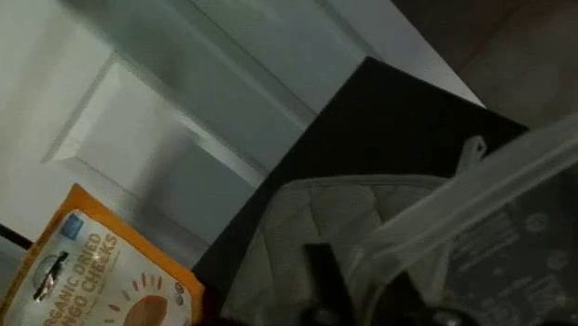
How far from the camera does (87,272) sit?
567mm

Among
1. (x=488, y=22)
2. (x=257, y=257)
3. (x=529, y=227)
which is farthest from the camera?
(x=488, y=22)

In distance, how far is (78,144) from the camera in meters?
1.163

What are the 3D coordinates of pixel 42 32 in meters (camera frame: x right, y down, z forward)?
(-0.398, -0.211, 1.091)

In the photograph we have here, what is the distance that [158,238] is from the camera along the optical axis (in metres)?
1.267

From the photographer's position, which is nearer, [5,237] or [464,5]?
[5,237]

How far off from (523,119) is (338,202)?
130.2 centimetres

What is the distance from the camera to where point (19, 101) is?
1.084 m

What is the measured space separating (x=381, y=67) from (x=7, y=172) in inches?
27.22

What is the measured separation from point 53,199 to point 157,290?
0.603 metres

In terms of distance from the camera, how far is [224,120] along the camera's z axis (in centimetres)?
134.2

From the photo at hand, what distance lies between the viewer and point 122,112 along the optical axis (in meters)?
1.208

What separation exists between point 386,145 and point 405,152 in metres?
0.026

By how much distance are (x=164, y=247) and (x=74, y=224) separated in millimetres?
723

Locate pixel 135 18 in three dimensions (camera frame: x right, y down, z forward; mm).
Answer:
(-268, -251, 1194)

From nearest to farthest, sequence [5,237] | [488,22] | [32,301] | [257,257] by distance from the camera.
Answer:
[32,301]
[257,257]
[5,237]
[488,22]

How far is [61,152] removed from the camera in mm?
1144

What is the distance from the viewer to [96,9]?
1.144 meters

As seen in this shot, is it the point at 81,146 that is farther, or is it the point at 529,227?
the point at 81,146

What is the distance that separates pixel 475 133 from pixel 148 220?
0.838 meters

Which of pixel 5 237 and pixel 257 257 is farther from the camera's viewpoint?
pixel 5 237

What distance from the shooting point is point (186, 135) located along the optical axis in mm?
1296

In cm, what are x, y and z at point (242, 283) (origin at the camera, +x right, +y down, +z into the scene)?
(-4.1, 10.7, 60.2)
